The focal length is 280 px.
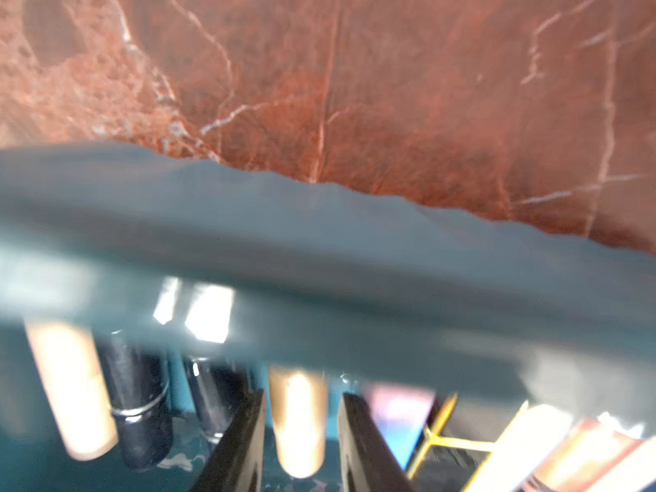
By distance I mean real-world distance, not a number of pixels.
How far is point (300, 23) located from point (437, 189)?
0.171 ft

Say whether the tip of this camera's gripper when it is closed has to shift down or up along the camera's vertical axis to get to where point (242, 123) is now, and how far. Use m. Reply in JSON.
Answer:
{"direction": "up", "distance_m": 0.081}

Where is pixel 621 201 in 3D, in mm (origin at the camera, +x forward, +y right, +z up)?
(84, 80, 11)

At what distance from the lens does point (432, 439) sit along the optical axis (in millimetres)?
90

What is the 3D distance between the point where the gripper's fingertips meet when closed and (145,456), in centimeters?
6.9

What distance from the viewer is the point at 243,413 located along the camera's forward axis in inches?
3.09

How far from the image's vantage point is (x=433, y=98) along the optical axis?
71mm

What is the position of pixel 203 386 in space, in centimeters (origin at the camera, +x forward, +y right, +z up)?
(8.5, -4.0, -4.2)

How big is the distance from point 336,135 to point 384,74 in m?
0.017

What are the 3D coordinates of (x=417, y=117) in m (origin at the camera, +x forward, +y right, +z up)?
(0.072, 0.022, 0.030)

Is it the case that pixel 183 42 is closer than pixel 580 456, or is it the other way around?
pixel 183 42

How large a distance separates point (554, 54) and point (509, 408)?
85mm

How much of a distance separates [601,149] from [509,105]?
0.090 ft

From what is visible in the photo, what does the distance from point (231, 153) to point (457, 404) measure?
9.2 centimetres

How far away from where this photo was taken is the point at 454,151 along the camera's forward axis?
76 millimetres

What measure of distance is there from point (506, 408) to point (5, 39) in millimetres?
159

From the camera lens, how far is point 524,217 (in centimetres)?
8.5

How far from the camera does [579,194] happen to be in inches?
3.27

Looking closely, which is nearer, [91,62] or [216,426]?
[91,62]

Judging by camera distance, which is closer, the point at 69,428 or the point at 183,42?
the point at 183,42

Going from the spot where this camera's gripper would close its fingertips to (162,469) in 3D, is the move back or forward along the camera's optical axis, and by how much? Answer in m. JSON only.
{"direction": "forward", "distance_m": 0.028}

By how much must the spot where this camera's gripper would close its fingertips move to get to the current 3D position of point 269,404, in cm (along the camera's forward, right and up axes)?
(1.5, -1.5, -0.9)

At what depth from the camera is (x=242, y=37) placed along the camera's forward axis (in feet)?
0.206

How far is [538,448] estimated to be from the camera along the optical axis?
9.2 centimetres

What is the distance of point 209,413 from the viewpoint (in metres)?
0.089
